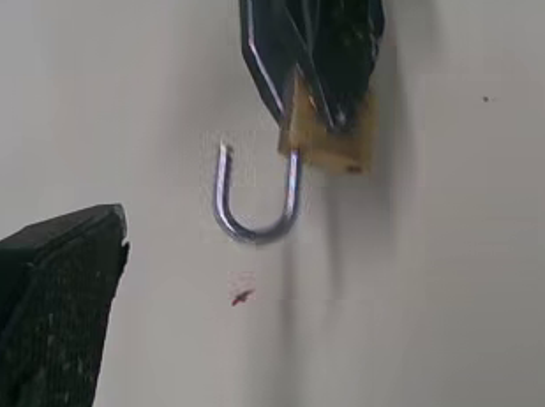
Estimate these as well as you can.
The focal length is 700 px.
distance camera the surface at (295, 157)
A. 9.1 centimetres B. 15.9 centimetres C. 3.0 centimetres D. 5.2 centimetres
B. 15.9 centimetres
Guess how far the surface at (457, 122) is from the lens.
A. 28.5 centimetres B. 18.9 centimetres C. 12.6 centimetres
B. 18.9 centimetres
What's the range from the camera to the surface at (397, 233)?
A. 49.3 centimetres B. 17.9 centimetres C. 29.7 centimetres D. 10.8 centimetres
B. 17.9 centimetres
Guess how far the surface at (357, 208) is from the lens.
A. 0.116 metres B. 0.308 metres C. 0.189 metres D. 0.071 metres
C. 0.189 metres
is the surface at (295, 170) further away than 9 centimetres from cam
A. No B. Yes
B. Yes
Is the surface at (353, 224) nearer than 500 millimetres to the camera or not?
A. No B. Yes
B. Yes
